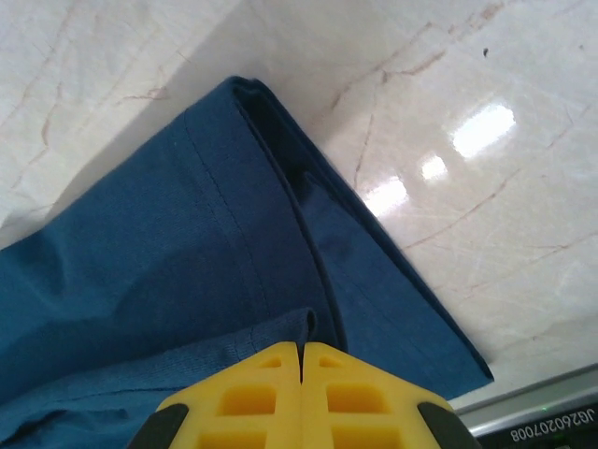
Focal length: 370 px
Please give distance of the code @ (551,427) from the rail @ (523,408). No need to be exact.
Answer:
I get 2 cm.
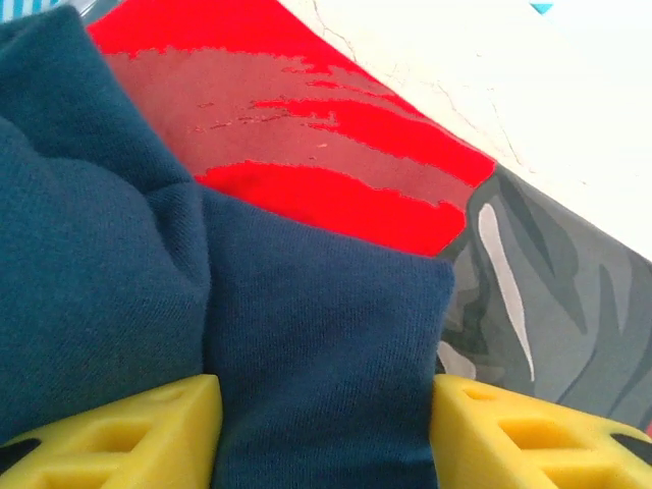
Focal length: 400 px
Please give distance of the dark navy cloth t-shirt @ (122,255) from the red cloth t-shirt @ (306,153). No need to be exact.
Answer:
I get 5 cm.
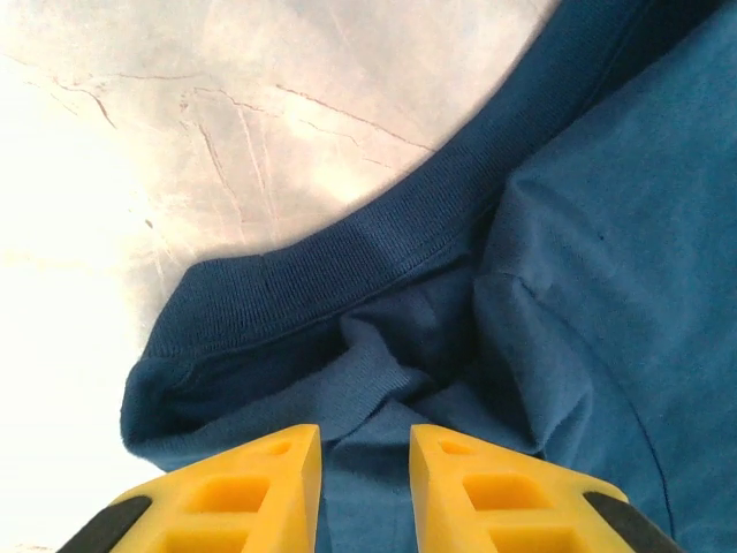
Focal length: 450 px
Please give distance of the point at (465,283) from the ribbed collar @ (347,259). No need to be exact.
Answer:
I get 3 cm.
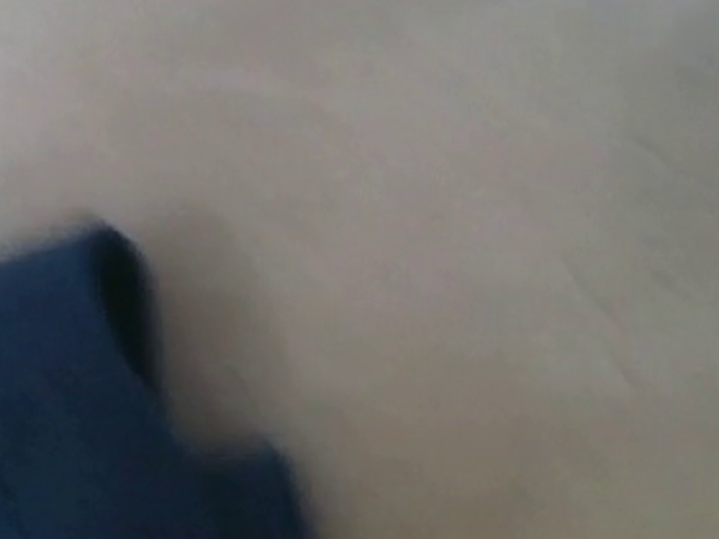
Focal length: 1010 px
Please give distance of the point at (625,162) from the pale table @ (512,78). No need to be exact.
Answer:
I get 1 cm.
